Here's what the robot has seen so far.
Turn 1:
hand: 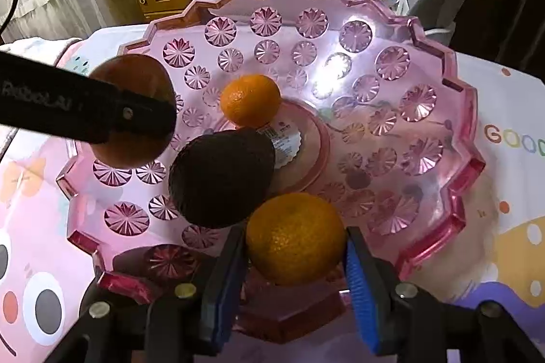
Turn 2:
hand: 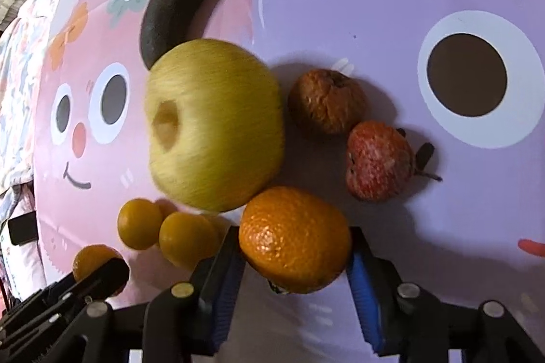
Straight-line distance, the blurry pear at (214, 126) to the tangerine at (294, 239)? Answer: 0.047m.
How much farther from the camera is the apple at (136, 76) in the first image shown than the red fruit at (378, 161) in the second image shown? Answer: 0.032m.
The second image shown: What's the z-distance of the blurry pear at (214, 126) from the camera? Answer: 0.095m.
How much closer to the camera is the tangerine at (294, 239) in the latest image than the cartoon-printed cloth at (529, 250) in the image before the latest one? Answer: 0.065m.
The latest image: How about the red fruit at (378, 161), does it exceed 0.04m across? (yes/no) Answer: No.
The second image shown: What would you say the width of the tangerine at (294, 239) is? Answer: 0.044m.
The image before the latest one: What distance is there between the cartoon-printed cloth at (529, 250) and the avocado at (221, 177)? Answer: 0.225m.
